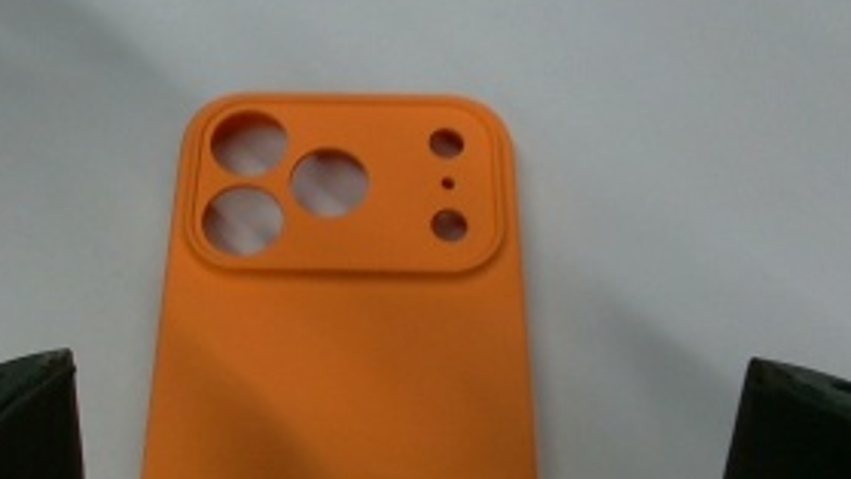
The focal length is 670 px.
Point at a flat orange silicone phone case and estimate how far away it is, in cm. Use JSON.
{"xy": [346, 416], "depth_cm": 12.6}
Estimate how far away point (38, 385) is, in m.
0.077
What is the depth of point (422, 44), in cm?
17.1
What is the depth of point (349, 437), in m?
0.125
